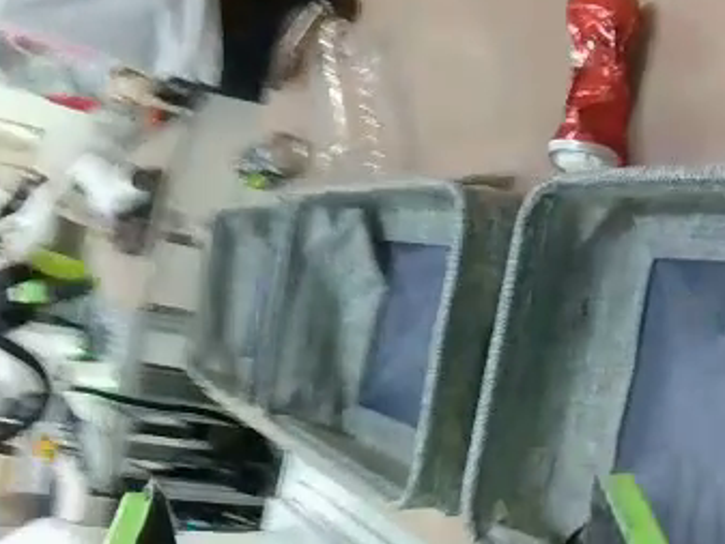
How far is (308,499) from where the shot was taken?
1.087m

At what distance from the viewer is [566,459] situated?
18.12 inches

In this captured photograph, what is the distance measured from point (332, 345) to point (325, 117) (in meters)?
0.336

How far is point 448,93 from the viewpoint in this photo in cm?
71.9

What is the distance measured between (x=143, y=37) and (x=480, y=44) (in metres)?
0.668

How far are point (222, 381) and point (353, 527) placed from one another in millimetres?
254

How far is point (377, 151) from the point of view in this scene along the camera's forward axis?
2.690ft

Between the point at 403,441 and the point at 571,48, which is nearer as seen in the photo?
the point at 571,48

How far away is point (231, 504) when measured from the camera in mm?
2456

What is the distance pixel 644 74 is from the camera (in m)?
0.497

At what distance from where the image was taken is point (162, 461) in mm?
2513

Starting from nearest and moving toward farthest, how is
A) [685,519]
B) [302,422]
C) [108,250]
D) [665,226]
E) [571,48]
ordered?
[685,519], [665,226], [571,48], [302,422], [108,250]

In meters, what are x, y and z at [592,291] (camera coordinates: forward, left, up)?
(0.468, -0.143, -0.012)

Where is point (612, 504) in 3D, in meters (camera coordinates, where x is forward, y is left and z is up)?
(0.122, -0.042, -0.039)

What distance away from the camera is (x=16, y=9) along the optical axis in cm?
106.3

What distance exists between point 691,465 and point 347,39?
27.88 inches

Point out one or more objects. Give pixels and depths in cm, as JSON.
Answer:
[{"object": "red can", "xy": [596, 78], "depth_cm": 49.4}]

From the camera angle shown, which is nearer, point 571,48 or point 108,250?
point 571,48
